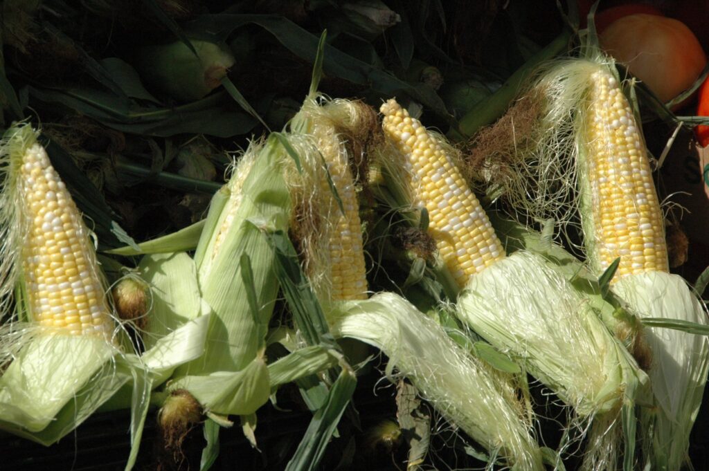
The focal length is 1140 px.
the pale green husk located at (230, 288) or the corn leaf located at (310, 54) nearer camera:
pale green husk
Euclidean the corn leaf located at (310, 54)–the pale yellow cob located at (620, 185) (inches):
7.3
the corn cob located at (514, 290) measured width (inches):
2.0
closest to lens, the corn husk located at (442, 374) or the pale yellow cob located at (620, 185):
corn husk
